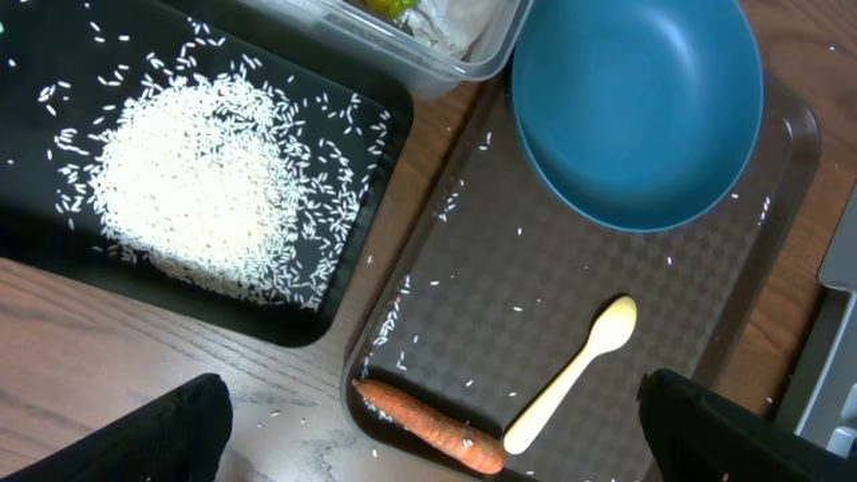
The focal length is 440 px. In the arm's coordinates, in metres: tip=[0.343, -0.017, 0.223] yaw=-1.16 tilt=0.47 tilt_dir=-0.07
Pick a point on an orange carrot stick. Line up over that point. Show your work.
Orange carrot stick: at (453, 437)
Going straight down, the gripper lands at: (356, 274)
Gap right in the image ≈ 0.070 m
Gap up in the image ≈ -0.121 m
Image right, in the arm's axes = (cos(yaw), sin(yaw)) = (cos(-1.16), sin(-1.16)) = (0.399, -0.917)
Image up, in the arm's axes = (-sin(yaw), cos(yaw)) = (0.917, 0.399)
Move = gap right × image right + gap up × image up = 0.070 × (0.399, -0.917) + (-0.121) × (0.917, 0.399) = (-0.083, -0.112) m
Goal = tip + move = (0.343, -0.017) + (-0.083, -0.112) = (0.260, -0.129) m
Length of the move = √((-0.083)² + (-0.112)²) = 0.139 m
Lined up before the move (within 0.02 m)? 0.139 ≥ 0.02, so no
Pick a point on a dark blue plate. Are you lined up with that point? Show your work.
Dark blue plate: at (638, 68)
Going straight down, the gripper lands at: (356, 274)
Gap right in the image ≈ 0.226 m
Gap up in the image ≈ 0.166 m
Image right, in the arm's axes = (cos(yaw), sin(yaw)) = (cos(-1.16), sin(-1.16)) = (0.399, -0.917)
Image up, in the arm's axes = (-sin(yaw), cos(yaw)) = (0.917, 0.399)
Move = gap right × image right + gap up × image up = 0.226 × (0.399, -0.917) + 0.166 × (0.917, 0.399) = (0.242, -0.141) m
Goal = tip + move = (0.343, -0.017) + (0.242, -0.141) = (0.585, -0.158) m
Length of the move = √(0.242² + (-0.141)²) = 0.280 m
Lined up (within 0.02 m)? 0.280 ≥ 0.02, so no
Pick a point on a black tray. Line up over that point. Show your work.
Black tray: at (51, 47)
Going straight down, the gripper lands at: (356, 274)
Gap right in the image ≈ -0.191 m
Gap up in the image ≈ 0.148 m
Image right, in the arm's axes = (cos(yaw), sin(yaw)) = (cos(-1.16), sin(-1.16)) = (0.399, -0.917)
Image up, in the arm's axes = (-sin(yaw), cos(yaw)) = (0.917, 0.399)
Move = gap right × image right + gap up × image up = -0.191 × (0.399, -0.917) + 0.148 × (0.917, 0.399) = (0.060, 0.234) m
Goal = tip + move = (0.343, -0.017) + (0.060, 0.234) = (0.403, 0.217) m
Length of the move = √(0.060² + 0.234²) = 0.242 m
Lined up before the move (within 0.02 m)? 0.242 ≥ 0.02, so no
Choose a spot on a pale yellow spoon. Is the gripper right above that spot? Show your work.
Pale yellow spoon: at (613, 326)
Going straight down, the gripper lands at: (356, 274)
Gap right in the image ≈ 0.210 m
Gap up in the image ≈ -0.046 m
Image right, in the arm's axes = (cos(yaw), sin(yaw)) = (cos(-1.16), sin(-1.16)) = (0.399, -0.917)
Image up, in the arm's axes = (-sin(yaw), cos(yaw)) = (0.917, 0.399)
Move = gap right × image right + gap up × image up = 0.210 × (0.399, -0.917) + (-0.046) × (0.917, 0.399) = (0.042, -0.211) m
Goal = tip + move = (0.343, -0.017) + (0.042, -0.211) = (0.385, -0.228) m
Length of the move = √(0.042² + (-0.211)²) = 0.215 m
Lined up (within 0.02 m)? 0.215 ≥ 0.02, so no
